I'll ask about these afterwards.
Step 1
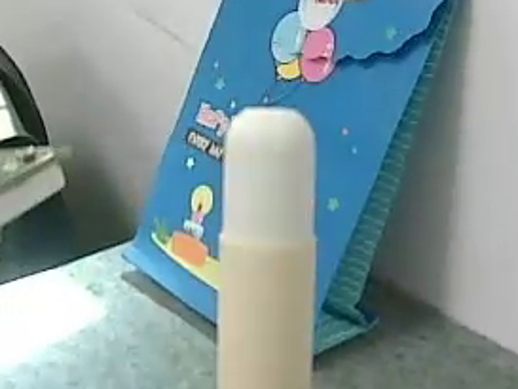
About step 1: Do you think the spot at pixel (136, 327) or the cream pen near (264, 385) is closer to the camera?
The cream pen near (264, 385)

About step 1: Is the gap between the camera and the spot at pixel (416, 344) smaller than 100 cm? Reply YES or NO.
YES

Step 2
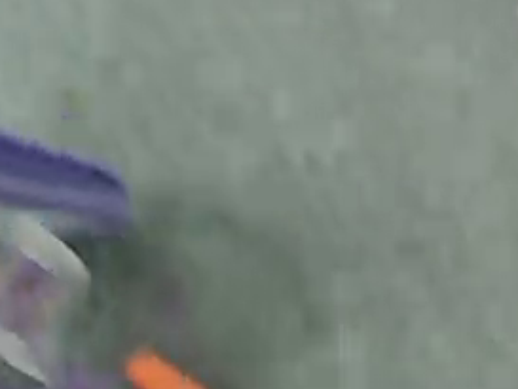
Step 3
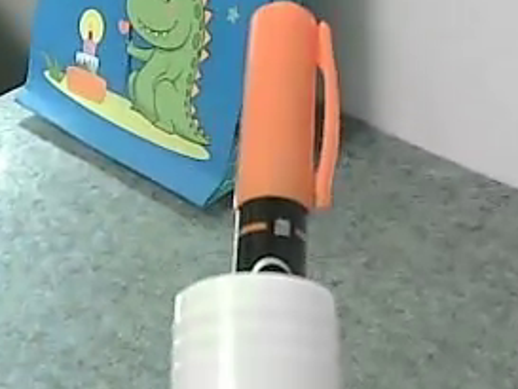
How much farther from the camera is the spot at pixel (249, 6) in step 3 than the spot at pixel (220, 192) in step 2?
16.7 cm

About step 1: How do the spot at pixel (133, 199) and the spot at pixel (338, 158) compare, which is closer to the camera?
The spot at pixel (338, 158)

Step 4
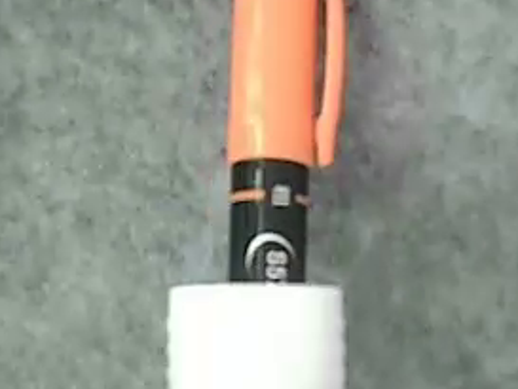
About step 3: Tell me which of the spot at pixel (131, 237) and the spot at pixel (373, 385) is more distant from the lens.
The spot at pixel (131, 237)

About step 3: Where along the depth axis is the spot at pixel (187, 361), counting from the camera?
11.4 cm

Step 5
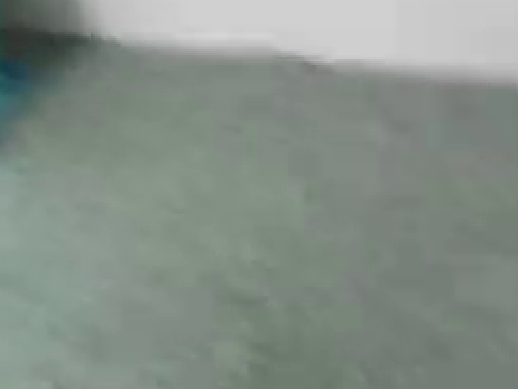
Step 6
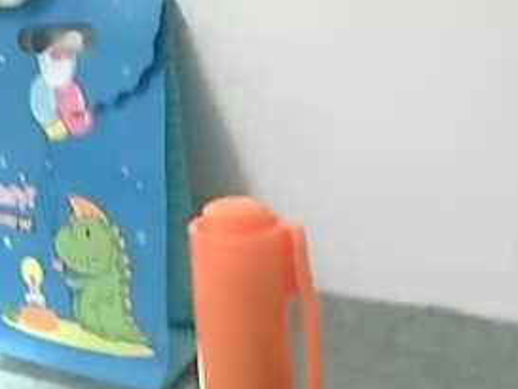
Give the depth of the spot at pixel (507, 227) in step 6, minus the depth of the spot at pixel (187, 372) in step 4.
41.3 cm

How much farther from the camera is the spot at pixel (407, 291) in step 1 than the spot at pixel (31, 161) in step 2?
34.1 cm

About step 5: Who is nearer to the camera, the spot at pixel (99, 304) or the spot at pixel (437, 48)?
The spot at pixel (99, 304)

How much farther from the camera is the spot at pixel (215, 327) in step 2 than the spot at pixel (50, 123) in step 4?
13.9 cm

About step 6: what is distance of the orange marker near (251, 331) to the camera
11.0 cm

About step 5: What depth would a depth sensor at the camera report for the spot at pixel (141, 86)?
50.0 cm

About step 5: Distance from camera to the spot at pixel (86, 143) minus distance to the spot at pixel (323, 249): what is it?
9.3 cm

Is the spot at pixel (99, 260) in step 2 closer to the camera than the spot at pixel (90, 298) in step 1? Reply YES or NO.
YES

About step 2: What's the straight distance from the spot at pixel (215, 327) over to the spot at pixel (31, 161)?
8.1 cm

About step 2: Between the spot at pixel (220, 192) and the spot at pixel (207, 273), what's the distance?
3.2 cm

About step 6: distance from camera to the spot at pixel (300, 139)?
57.6 cm

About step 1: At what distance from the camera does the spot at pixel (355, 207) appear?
51.4 cm

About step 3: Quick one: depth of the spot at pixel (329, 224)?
48.4 cm

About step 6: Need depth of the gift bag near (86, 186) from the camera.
61.4 cm

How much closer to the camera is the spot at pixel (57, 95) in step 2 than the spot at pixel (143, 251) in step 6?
26.2 cm

